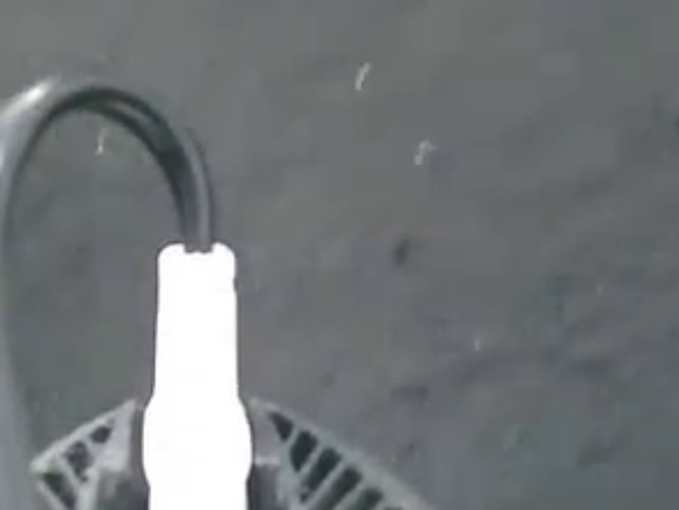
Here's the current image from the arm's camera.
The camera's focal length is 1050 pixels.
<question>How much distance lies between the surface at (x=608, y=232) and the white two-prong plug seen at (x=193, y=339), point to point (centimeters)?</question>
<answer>12.2 centimeters</answer>
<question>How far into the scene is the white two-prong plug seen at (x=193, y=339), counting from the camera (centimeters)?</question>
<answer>12.4 centimeters</answer>
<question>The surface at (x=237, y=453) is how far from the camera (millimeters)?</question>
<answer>122 millimeters</answer>
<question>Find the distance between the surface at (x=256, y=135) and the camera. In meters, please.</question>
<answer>0.235 meters</answer>
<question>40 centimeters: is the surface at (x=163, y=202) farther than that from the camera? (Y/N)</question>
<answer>N</answer>
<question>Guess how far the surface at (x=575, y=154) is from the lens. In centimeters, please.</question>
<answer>23.1 centimeters</answer>
